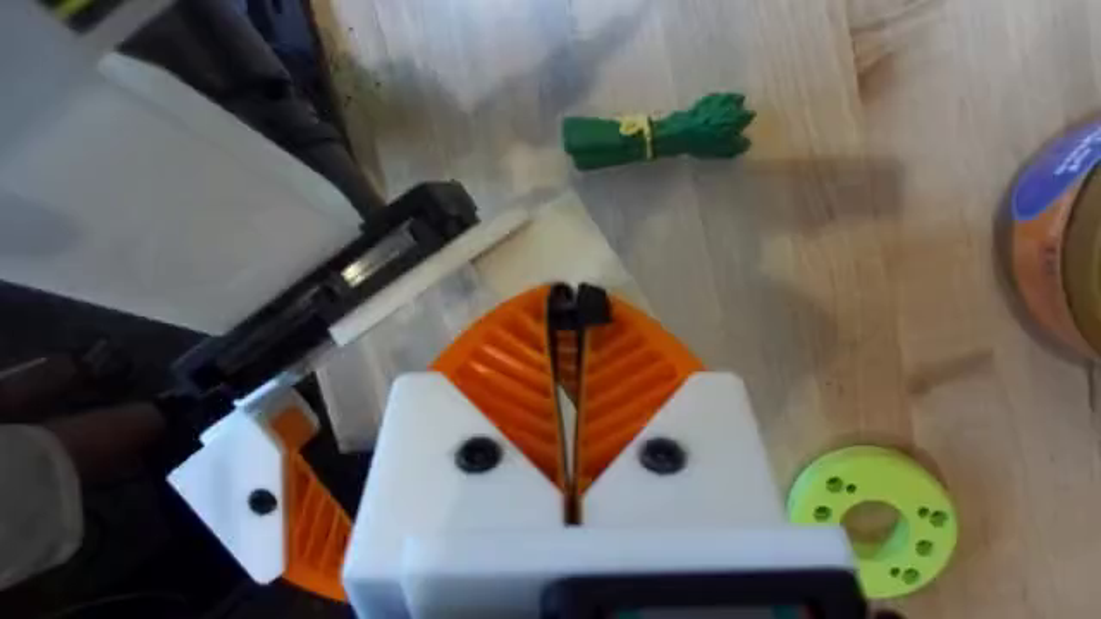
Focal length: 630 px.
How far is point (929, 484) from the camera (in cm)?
34.6
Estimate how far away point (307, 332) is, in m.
0.198
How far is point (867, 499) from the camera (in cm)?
35.3
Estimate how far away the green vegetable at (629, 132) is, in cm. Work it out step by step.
True size ≈ 10.2 cm
Edge pixels: (561, 139), (751, 122)
Size in pixels = √((751 - 561)² + (139 - 122)²) = 191 px
Distance from the camera = focal length · true size / size in pixels = 630 · 10.2 / 191 = 33.6 cm
